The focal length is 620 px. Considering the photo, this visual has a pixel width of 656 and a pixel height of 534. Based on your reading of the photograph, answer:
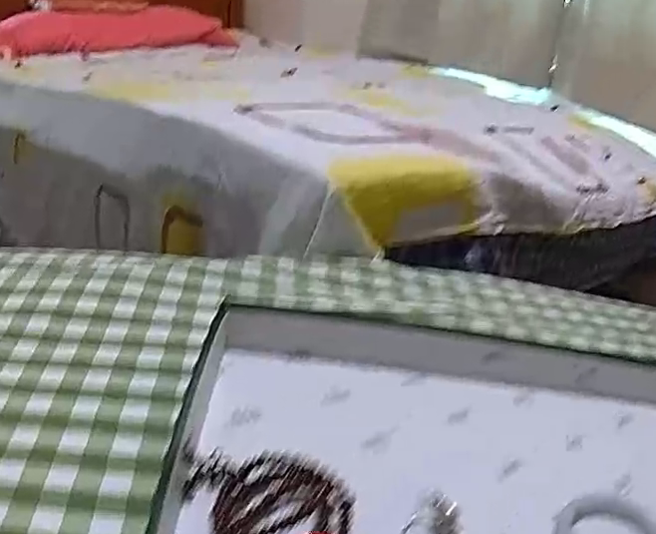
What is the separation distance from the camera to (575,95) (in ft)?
5.72

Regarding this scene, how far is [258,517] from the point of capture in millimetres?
254

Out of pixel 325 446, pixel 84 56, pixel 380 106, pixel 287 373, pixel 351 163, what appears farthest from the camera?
pixel 84 56

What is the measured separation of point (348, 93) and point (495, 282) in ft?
2.16

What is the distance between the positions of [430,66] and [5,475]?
6.688 ft

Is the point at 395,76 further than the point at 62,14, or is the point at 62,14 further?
the point at 62,14

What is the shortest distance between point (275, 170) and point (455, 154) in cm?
27.4

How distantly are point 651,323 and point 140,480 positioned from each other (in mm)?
554

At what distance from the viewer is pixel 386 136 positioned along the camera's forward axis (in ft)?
2.63

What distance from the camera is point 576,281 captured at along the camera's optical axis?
3.636 feet

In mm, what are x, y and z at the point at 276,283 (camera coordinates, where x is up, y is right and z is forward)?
(-13, -42, 506)

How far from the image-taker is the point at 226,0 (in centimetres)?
276.0

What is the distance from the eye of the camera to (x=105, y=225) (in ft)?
2.89

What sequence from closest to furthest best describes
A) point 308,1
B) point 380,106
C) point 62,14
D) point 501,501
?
1. point 501,501
2. point 380,106
3. point 62,14
4. point 308,1

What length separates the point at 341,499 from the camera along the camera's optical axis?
0.27m

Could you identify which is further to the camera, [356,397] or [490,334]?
[490,334]

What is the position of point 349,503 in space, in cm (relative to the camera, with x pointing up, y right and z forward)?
(-10.9, 1.0, 27.1)

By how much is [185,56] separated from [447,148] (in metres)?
1.16

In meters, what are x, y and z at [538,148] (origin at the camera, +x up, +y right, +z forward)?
(0.241, 0.397, 1.123)

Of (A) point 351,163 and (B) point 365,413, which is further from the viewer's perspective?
(A) point 351,163

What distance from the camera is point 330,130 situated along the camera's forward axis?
767 millimetres

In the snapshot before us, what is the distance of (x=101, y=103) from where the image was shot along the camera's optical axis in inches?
34.36

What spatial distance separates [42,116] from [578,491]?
1056 mm
